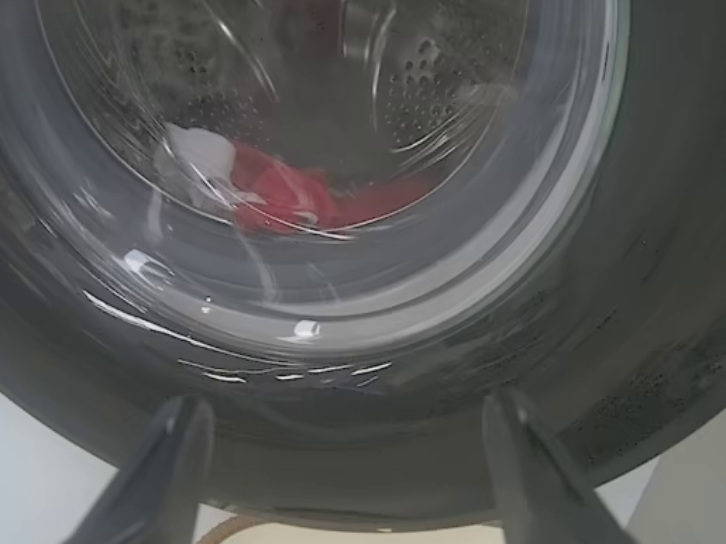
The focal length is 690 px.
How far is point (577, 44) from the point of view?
14.10 inches

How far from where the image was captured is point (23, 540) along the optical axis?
53.5 cm

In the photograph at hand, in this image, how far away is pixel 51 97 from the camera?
0.36 metres

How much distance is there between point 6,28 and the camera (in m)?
0.35

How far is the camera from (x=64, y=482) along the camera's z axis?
0.50 m

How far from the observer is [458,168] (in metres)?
0.42

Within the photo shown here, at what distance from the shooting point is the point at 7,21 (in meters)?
0.35
